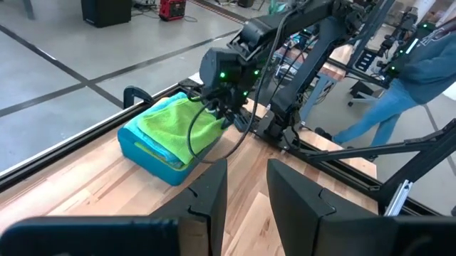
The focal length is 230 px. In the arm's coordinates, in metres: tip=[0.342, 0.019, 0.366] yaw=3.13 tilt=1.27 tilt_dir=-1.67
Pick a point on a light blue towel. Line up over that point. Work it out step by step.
Light blue towel: at (172, 159)
Spot straight below the gripper: below the picture
Error right in the picture ≈ -0.056 m
Error up in the picture ≈ 0.284 m
Picture right, in the arm's axes = (cos(yaw), sin(yaw)) = (cos(3.13), sin(3.13)) = (-1.000, 0.012)
Picture up, in the arm's axes = (-sin(yaw), cos(yaw)) = (-0.012, -1.000)
Move = error right × picture right + error up × picture up = -0.056 × (-1.000, 0.012) + 0.284 × (-0.012, -1.000) = (0.053, -0.285) m
New position = tip + move = (0.342, 0.019) + (0.053, -0.285) = (0.395, -0.266) m
Distance to move = √(0.053² + (-0.285)²) = 0.290 m
Lined up to begin with (within 0.02 m)? 0.290 ≥ 0.02, so no
